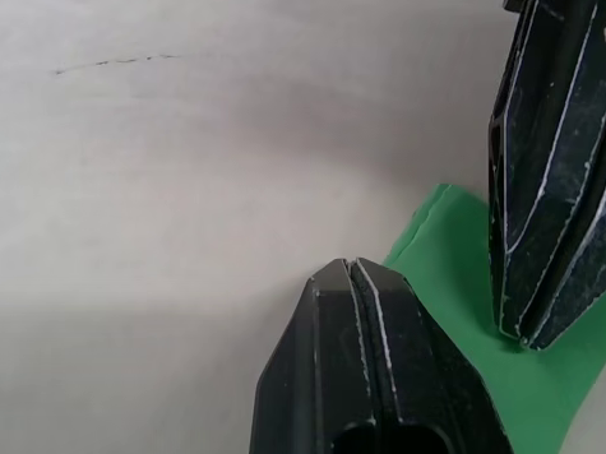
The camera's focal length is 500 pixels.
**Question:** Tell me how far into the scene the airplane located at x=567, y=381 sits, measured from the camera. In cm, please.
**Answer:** 9.4 centimetres

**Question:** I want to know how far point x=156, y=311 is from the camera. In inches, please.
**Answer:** 4.0 inches

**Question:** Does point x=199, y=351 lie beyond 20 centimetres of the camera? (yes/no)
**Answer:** no

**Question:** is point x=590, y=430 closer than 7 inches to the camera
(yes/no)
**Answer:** yes

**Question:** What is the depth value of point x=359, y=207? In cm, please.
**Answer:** 11.4 centimetres

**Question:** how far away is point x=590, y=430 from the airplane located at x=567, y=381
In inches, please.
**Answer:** 0.4 inches

